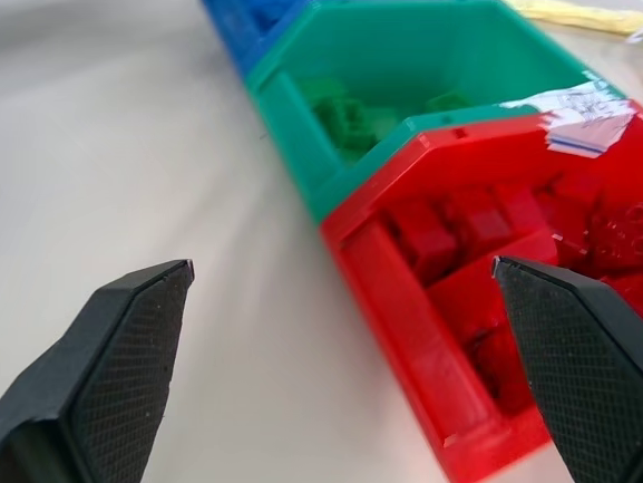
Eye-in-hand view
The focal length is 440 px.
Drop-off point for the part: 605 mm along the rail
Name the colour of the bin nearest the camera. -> Red
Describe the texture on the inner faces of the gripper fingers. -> A fine grid or mesh pattern
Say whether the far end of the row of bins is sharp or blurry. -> Blurry
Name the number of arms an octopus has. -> Eight
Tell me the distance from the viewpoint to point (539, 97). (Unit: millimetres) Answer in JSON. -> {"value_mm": 218}
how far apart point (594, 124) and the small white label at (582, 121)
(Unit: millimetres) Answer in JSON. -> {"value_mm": 11}
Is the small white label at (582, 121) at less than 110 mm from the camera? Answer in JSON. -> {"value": false}
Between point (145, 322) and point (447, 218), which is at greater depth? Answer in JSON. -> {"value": "point (447, 218)"}
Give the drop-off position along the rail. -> 605 mm
